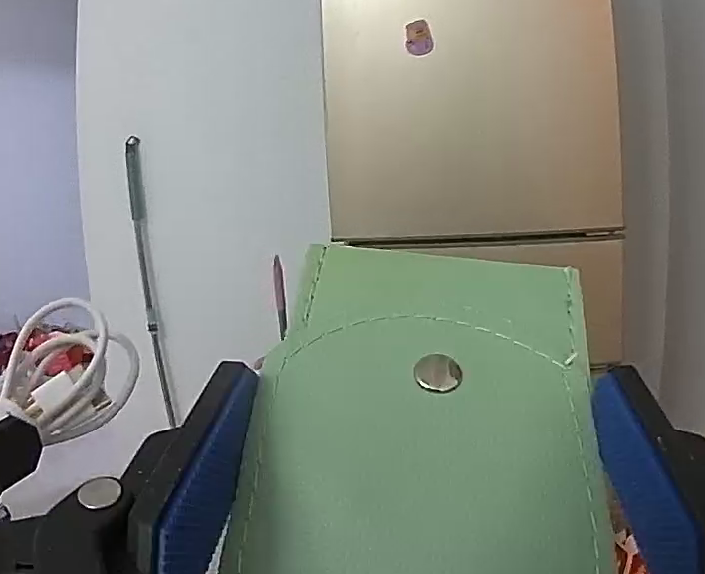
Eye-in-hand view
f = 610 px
Estimate the distance between the camera and the green pouch at [424, 475]. Tell me briefly. It may not be in the frame, in which case answer n/a. 107 mm from the camera.
